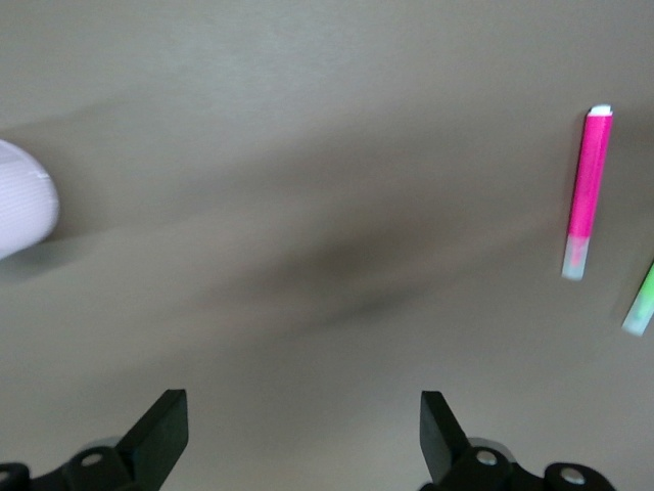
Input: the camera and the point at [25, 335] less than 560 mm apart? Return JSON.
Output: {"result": true}
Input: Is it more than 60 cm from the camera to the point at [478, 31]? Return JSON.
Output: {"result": false}
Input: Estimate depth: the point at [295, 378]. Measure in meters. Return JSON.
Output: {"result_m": 0.344}
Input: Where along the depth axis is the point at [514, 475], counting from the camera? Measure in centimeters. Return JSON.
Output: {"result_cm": 10.0}
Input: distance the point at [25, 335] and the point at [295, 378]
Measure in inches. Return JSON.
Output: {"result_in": 8.7}
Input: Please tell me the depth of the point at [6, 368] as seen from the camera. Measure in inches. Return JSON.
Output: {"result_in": 12.8}
